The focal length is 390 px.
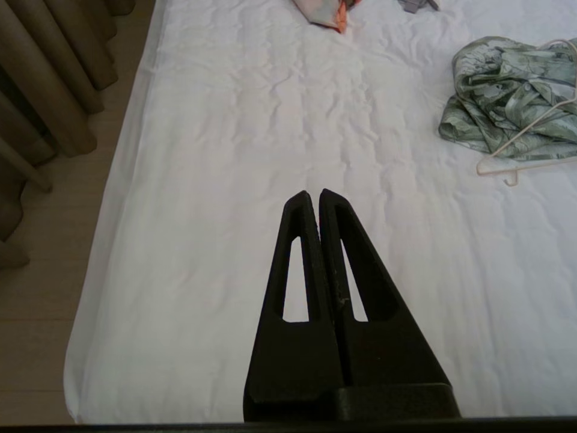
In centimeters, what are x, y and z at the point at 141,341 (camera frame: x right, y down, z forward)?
(-20.9, 17.7, 54.3)

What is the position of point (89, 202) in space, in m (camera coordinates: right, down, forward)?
(-0.733, -0.050, 1.415)

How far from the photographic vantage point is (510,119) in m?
0.668

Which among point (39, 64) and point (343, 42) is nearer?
point (343, 42)

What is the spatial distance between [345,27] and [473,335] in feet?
2.232

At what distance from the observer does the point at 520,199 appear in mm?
634

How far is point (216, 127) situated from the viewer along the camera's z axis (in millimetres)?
739

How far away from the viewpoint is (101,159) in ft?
4.969

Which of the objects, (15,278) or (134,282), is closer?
(134,282)

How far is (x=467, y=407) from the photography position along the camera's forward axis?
501 millimetres

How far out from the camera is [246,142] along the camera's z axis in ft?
2.348

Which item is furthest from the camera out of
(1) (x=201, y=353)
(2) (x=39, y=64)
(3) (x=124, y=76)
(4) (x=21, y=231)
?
(3) (x=124, y=76)

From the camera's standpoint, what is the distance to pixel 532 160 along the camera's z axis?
66.7cm

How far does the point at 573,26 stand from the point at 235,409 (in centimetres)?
98.0

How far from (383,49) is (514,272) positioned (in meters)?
0.519

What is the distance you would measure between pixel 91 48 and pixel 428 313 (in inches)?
61.94

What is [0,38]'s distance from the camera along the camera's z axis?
98.0 cm

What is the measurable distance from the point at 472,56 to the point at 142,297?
706mm

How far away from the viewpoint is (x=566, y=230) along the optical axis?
0.603 metres

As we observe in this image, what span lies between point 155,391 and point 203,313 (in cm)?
11.9

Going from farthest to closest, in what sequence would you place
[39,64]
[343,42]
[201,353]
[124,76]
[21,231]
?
[124,76]
[21,231]
[39,64]
[343,42]
[201,353]

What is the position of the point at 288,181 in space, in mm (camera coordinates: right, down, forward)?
(-2, -60, 672)

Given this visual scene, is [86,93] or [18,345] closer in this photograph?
[18,345]
